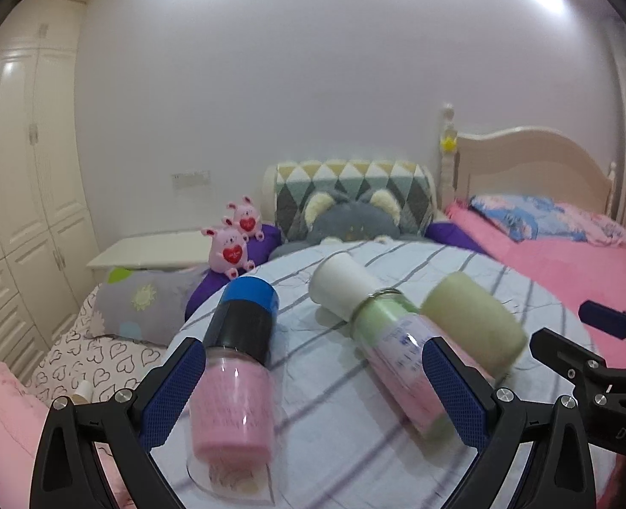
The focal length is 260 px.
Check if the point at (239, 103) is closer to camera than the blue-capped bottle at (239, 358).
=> nope
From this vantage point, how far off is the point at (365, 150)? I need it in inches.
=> 45.1
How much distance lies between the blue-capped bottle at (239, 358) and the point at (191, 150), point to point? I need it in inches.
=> 51.4
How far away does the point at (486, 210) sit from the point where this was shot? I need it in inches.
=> 39.2
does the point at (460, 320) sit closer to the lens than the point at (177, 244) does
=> yep
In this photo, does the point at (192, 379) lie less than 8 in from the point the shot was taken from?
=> yep
